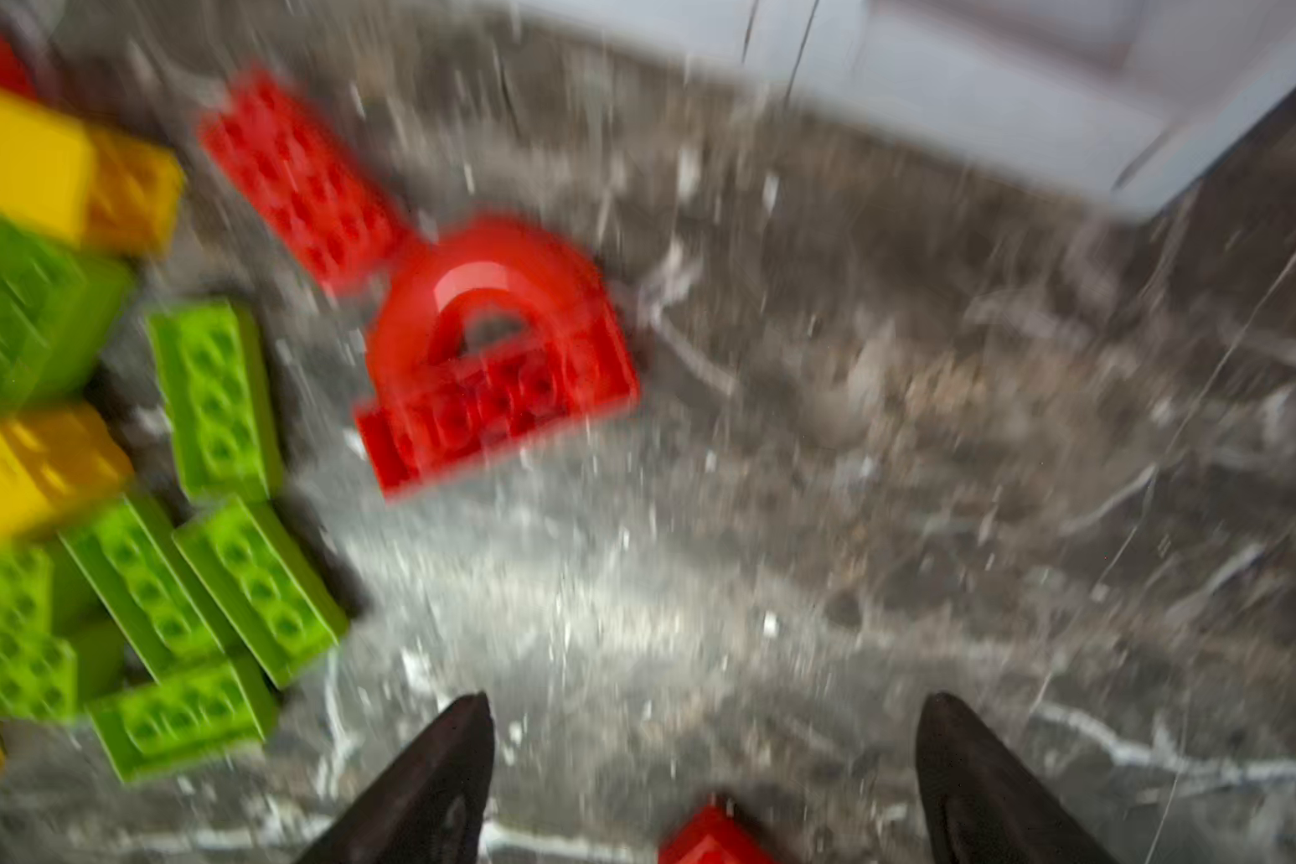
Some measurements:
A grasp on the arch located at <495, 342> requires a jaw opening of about 87 mm.
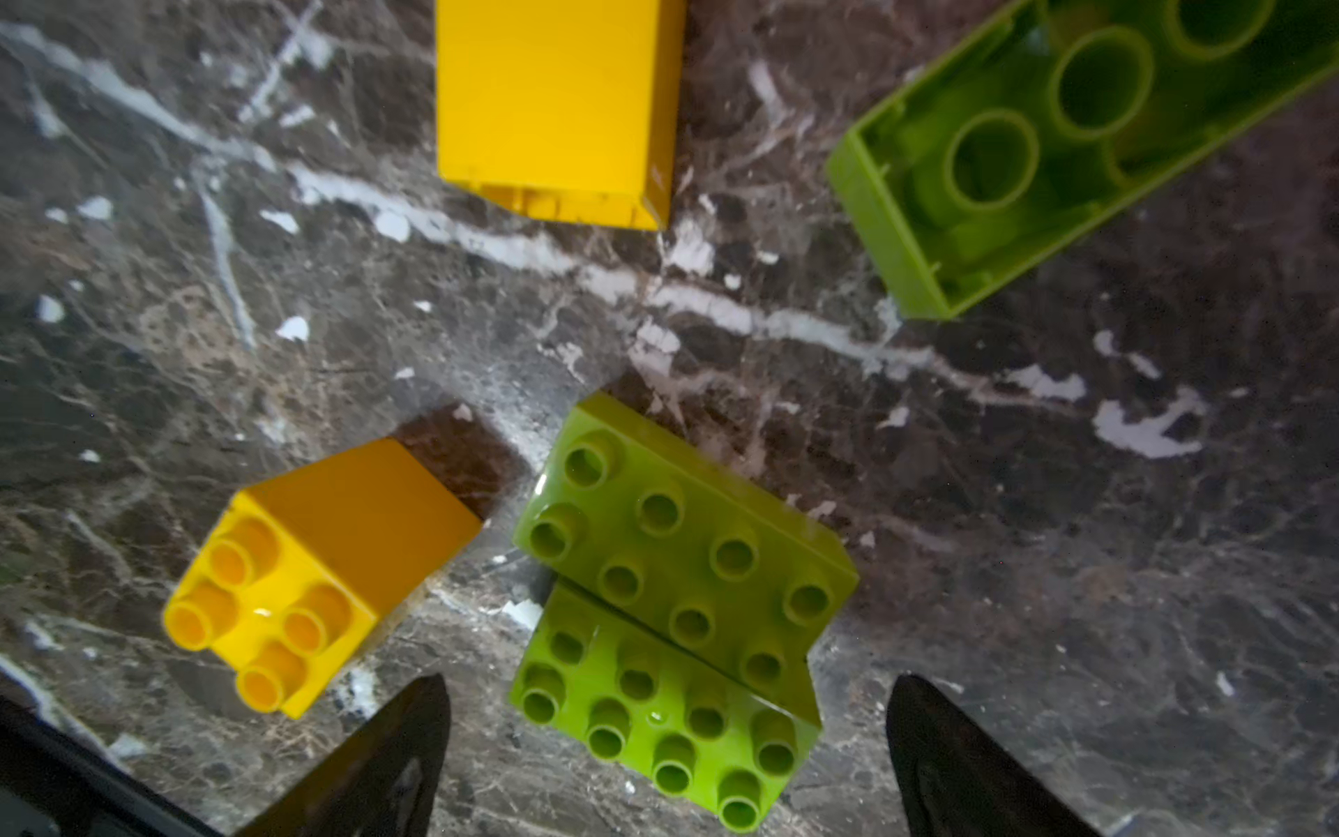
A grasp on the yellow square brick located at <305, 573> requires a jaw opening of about 32 mm.
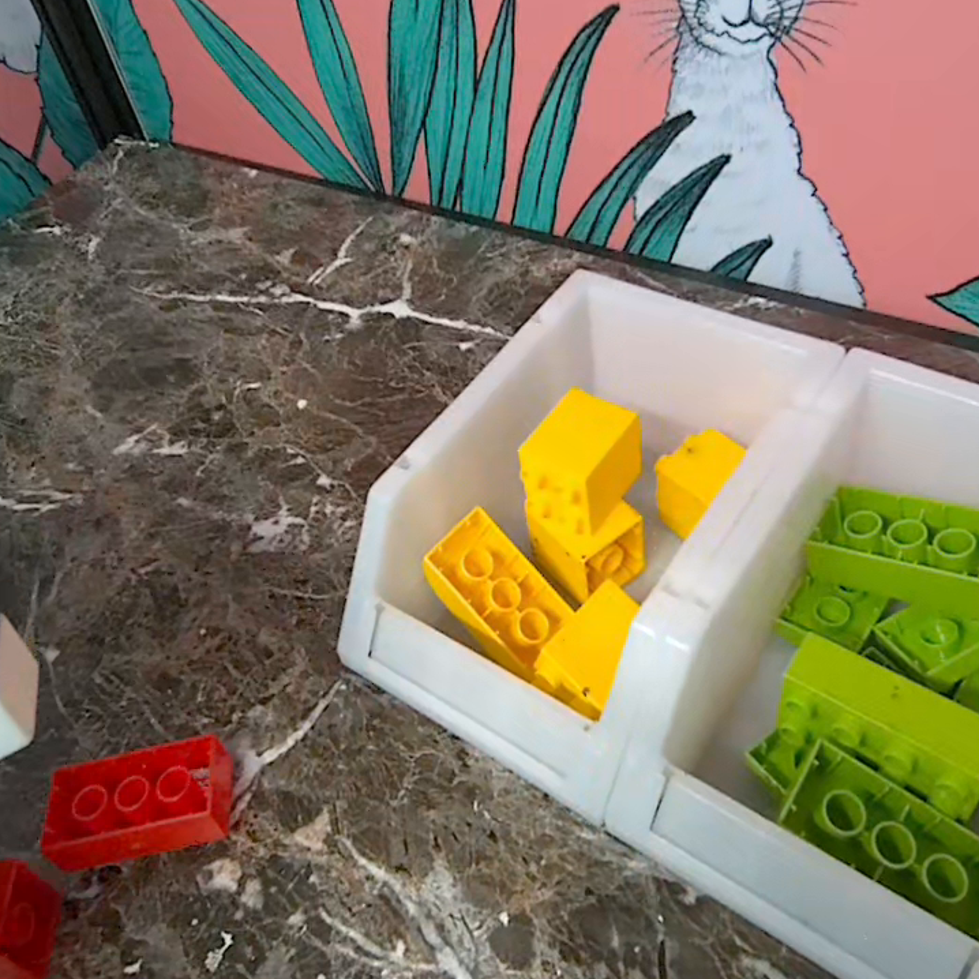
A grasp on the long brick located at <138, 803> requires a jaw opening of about 38 mm.
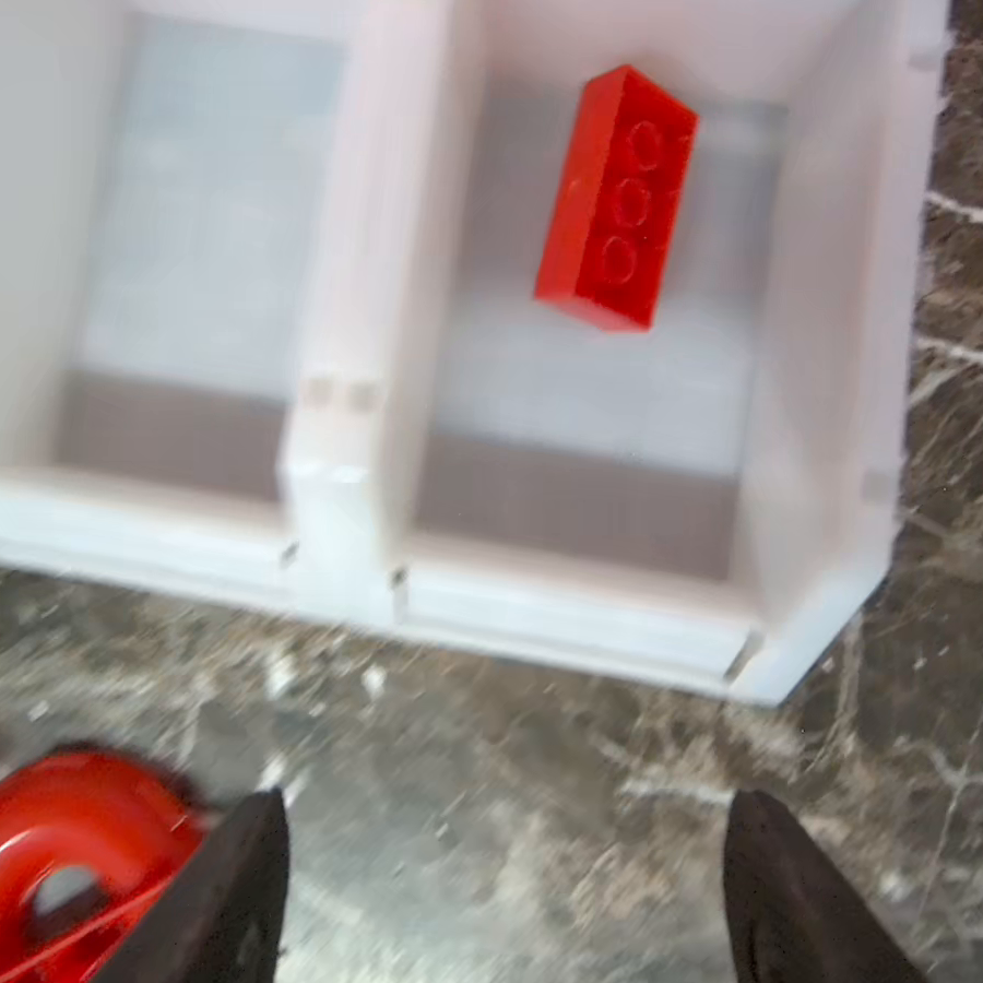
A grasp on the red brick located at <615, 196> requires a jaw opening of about 35 mm.
